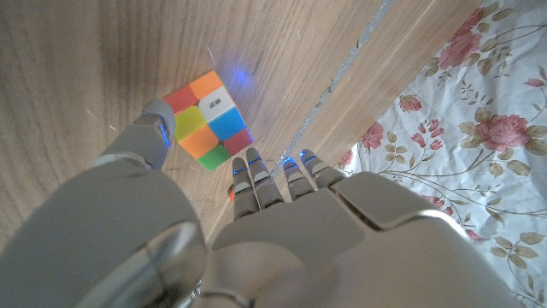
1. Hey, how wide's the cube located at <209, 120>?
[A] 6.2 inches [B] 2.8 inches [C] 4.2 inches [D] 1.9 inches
[D] 1.9 inches
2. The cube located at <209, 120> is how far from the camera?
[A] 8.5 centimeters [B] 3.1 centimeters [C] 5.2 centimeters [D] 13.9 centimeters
[D] 13.9 centimeters
